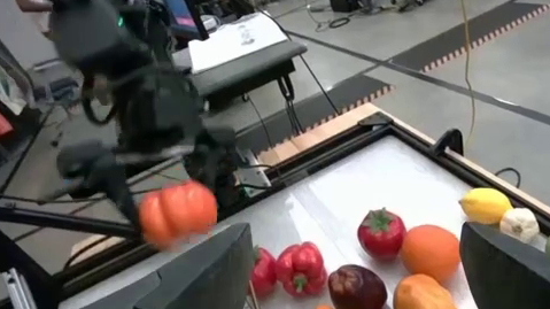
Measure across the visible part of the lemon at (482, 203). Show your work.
Physical span ≈ 5.7 cm
Edges: (470, 191), (500, 219)
Span in pixels = sqrt((500 - 470)^2 + (219 - 191)^2) = 41 px
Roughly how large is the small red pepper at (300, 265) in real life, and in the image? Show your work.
Physical span ≈ 7.4 cm
Edges: (296, 245), (306, 296)
Span in pixels = sqrt((306 - 296)^2 + (296 - 245)^2) = 52 px
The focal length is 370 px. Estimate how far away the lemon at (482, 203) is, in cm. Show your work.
Distance from the camera = focal length * physical span / span in pixels = 370 * 5.7 / 41 = 51.4 cm
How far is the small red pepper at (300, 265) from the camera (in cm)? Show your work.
Distance from the camera = focal length * physical span / span in pixels = 370 * 7.4 / 52 = 52.7 cm
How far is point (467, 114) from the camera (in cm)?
257.1
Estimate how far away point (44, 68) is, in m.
4.841
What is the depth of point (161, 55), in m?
0.410
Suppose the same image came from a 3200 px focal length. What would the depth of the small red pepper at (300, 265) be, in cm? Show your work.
Distance from the camera = focal length * physical span / span in pixels = 3200 * 7.4 / 52 = 455.4 cm
